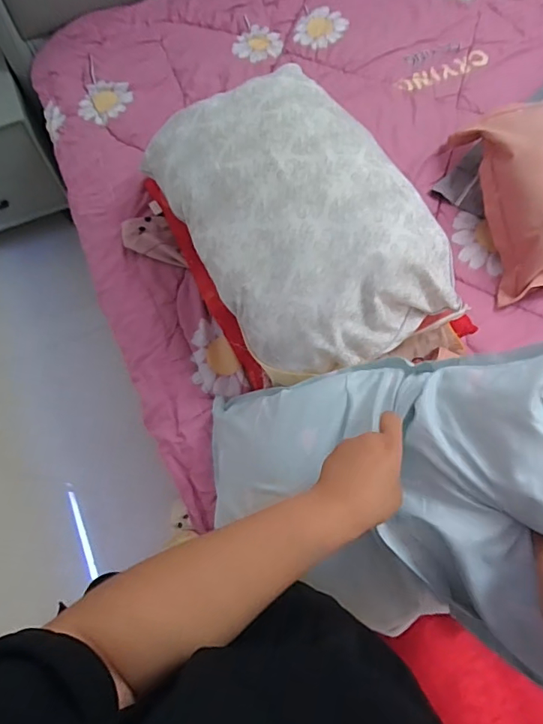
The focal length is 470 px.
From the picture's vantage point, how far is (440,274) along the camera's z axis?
28.04 inches

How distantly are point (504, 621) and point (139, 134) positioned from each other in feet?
3.704

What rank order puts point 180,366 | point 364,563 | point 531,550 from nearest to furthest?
point 531,550 < point 364,563 < point 180,366

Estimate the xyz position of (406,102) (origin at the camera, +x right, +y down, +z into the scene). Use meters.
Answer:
(0.320, -0.613, 1.119)

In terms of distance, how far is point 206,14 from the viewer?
3.972ft

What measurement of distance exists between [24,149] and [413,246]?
1.236m

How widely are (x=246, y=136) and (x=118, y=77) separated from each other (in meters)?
0.621

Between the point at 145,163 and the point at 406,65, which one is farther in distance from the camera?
the point at 406,65

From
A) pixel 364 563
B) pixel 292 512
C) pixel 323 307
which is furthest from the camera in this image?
pixel 323 307

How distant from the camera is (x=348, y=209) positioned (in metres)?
0.682

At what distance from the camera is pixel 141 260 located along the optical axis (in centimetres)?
94.9

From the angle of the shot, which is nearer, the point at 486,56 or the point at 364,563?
the point at 364,563

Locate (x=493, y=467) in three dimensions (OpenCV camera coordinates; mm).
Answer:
(197, 94, 417)

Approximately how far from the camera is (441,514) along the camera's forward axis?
0.436 m

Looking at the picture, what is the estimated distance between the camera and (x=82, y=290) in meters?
1.811

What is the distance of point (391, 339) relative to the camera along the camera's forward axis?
712 millimetres

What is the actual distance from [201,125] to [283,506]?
66.3 cm

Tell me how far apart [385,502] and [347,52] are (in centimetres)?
119.1

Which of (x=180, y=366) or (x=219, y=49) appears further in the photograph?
(x=219, y=49)

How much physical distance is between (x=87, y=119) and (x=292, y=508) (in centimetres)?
107.3

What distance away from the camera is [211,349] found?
87.1 centimetres

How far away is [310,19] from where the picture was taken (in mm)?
1212

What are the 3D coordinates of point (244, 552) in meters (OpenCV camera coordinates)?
(-0.020, 0.139, 0.342)
